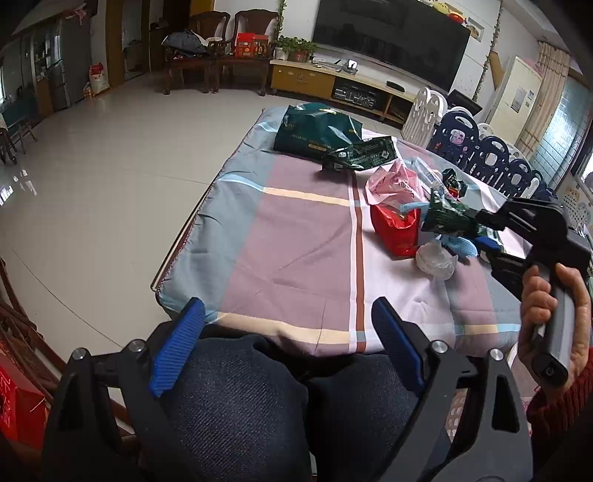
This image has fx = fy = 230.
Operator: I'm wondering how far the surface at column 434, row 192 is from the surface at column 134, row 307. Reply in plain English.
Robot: The distance from the surface at column 134, row 307 to the surface at column 434, row 192 is 89.9 cm.
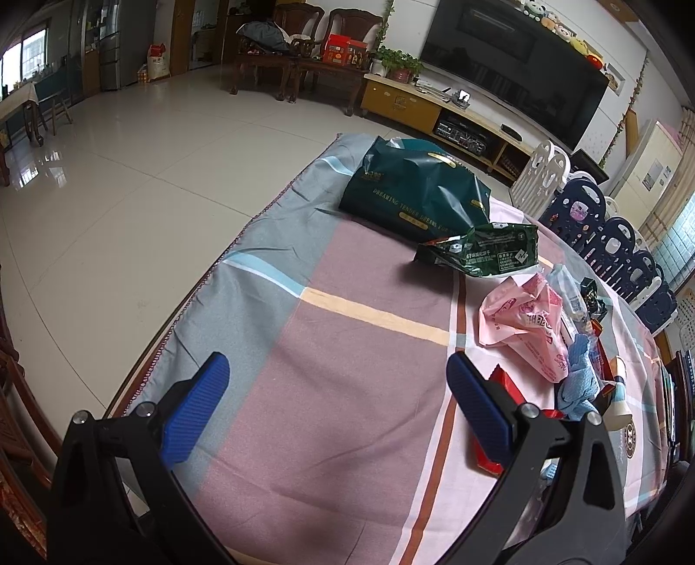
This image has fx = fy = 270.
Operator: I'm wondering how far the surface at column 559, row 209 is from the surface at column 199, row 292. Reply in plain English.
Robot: The distance from the surface at column 199, row 292 to the surface at column 559, row 209 is 162.0 cm.
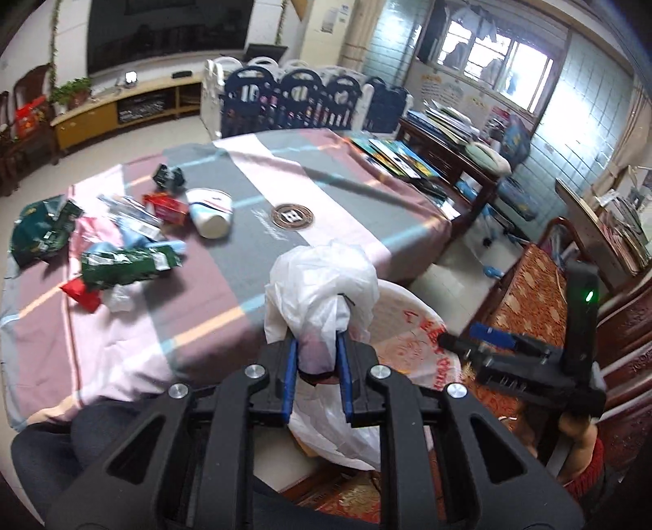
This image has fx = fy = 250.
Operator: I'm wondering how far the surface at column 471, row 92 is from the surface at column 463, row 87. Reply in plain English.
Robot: The distance from the surface at column 463, row 87 to the surface at column 471, row 92 is 14.1 cm.
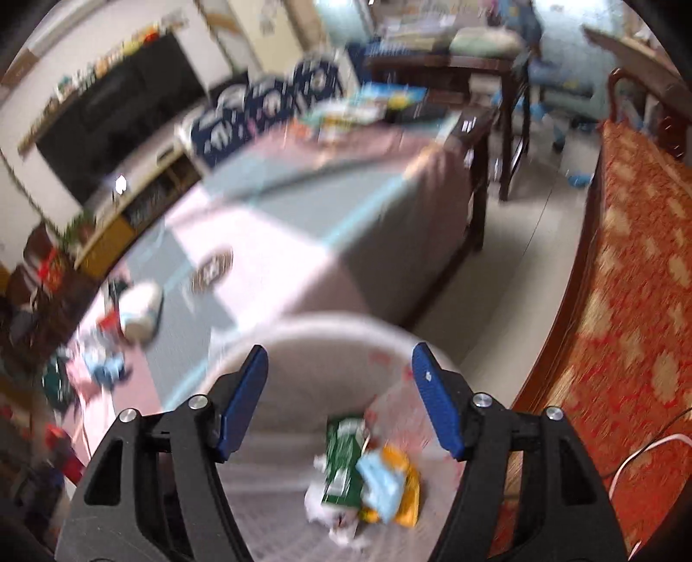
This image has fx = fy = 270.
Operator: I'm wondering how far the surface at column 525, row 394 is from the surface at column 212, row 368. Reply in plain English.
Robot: The distance from the surface at column 212, row 368 to the surface at column 525, row 394 is 50.5 cm.
